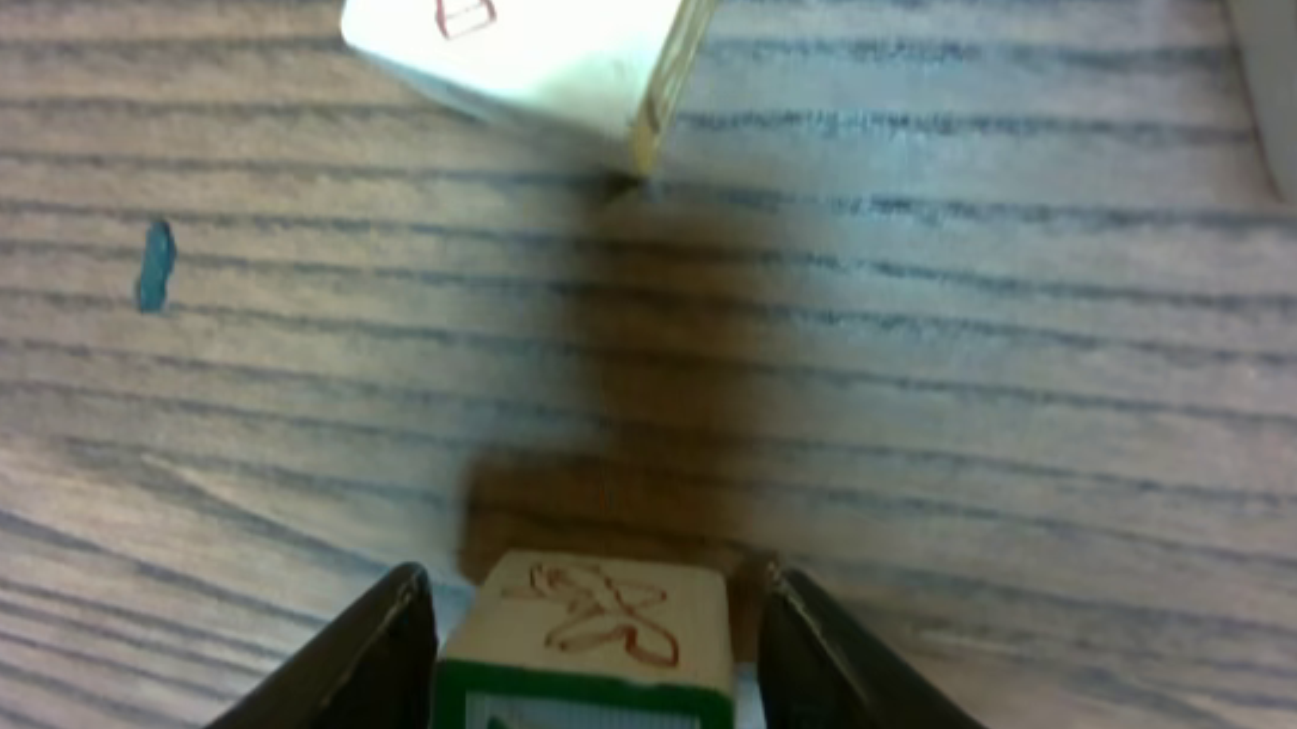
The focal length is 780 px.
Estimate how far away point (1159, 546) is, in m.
0.095
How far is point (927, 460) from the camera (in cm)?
9.8
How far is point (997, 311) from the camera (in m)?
0.096
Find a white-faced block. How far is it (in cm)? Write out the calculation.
Location: (586, 660)
Endpoints: (443, 654), (729, 654)
Span in the image = 729 − 443 = 286 px
Real span ≈ 2.9 cm
Depth = focal length × real span / span in the image = 780 × 2.9 / 286 = 7.9 cm
